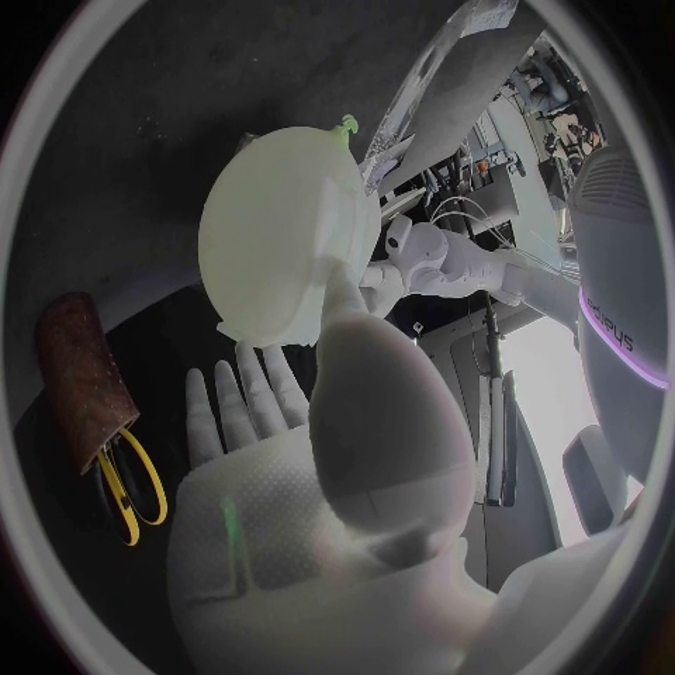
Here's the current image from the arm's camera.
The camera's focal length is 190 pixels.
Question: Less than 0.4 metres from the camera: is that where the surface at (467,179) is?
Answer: No

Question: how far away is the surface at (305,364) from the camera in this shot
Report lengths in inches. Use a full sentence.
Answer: The surface at (305,364) lies at roughly 35.7 inches from the camera.

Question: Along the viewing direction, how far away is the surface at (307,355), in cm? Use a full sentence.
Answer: Looking through the camera, the surface at (307,355) is about 93.9 centimetres away.

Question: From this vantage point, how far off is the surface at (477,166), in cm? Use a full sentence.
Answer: From the lens, the surface at (477,166) is about 95.0 centimetres away.

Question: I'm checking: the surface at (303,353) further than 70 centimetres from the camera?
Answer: Yes

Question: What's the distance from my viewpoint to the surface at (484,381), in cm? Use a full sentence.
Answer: The surface at (484,381) sits 55.5 centimetres from the camera.

